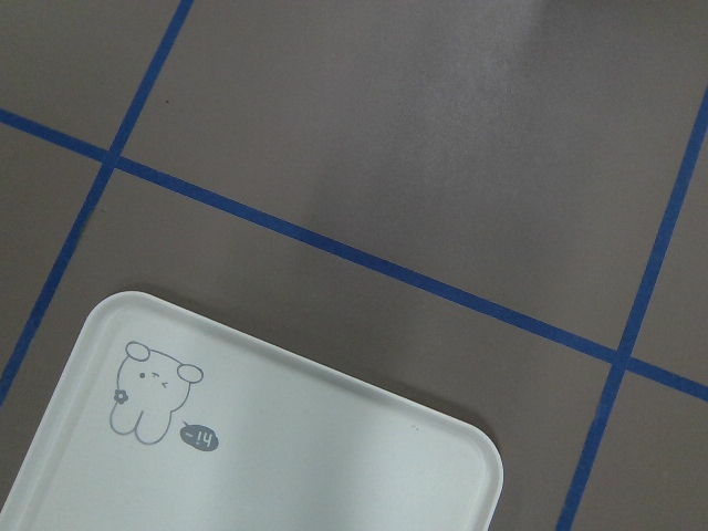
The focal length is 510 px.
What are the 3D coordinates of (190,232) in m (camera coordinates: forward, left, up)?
(0.378, 0.121, 0.023)

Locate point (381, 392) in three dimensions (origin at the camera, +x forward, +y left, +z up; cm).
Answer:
(35.7, -1.9, -9.0)

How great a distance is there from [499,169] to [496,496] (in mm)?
231

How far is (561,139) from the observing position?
380 millimetres

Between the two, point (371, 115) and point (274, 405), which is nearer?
point (274, 405)

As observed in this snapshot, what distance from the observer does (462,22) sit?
1.286 ft

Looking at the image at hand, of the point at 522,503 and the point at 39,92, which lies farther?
the point at 39,92

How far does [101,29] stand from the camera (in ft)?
1.30

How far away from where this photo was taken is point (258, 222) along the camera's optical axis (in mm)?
377

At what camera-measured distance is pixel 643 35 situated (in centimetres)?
38.8

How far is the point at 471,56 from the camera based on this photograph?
0.39 meters

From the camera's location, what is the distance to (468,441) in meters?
0.35

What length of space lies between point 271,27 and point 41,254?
24.4 cm

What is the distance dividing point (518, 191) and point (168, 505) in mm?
334

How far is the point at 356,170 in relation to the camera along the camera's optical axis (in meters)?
0.38

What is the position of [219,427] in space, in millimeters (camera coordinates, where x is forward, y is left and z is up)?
(359, 95, -115)

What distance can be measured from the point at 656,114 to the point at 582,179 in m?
0.08

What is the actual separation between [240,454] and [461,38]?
1.141 feet

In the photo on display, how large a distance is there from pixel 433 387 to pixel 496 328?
0.204 feet

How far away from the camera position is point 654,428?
0.35m

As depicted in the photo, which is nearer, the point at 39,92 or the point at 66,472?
the point at 66,472
